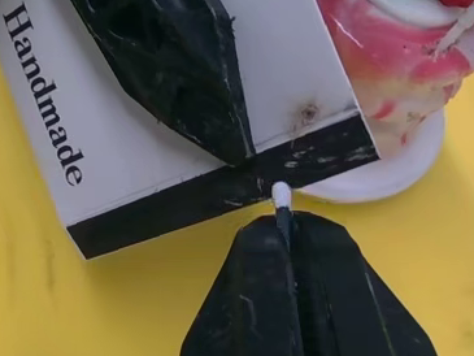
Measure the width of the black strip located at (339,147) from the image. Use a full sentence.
A grasp on the black strip located at (339,147) requires a jaw opening of about 1.0 cm.

